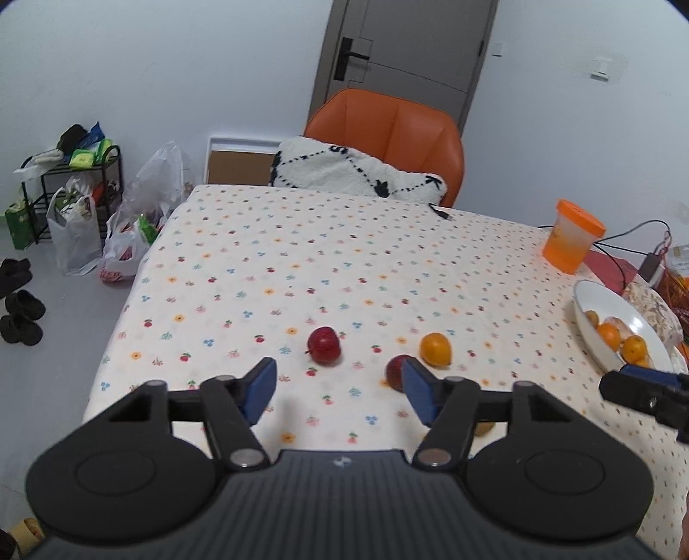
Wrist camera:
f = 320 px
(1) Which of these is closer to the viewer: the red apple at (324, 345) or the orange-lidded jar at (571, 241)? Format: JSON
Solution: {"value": "red apple"}
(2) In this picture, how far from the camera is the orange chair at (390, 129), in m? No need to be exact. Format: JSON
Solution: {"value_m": 0.89}
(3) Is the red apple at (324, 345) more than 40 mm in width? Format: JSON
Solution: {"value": false}
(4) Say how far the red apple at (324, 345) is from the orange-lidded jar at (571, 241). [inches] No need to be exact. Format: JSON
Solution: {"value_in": 18}
